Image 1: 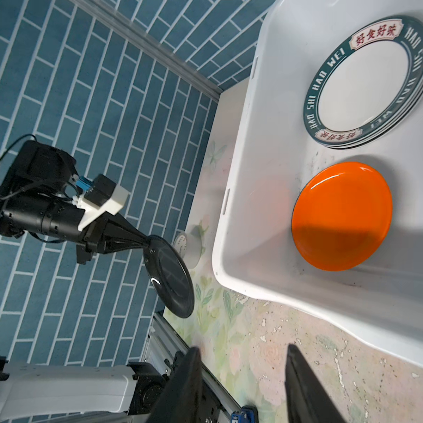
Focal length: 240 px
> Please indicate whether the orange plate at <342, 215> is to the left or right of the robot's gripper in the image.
Right.
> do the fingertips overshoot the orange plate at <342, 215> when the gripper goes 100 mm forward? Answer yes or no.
No.
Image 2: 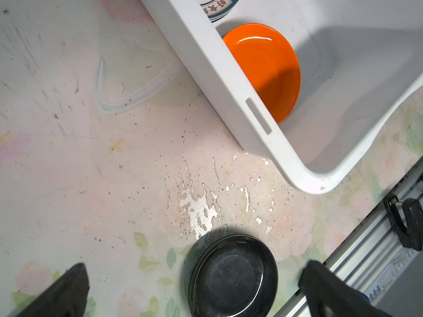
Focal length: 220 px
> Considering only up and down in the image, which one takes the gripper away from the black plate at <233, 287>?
Up.
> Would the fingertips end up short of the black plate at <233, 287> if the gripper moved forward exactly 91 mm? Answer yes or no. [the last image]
Yes.
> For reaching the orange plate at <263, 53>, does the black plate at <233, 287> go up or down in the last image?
Up.
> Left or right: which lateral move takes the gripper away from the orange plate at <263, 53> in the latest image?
Left.
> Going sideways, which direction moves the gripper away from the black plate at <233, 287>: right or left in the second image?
Left.
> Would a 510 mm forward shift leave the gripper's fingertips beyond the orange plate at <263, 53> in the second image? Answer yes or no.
Yes.
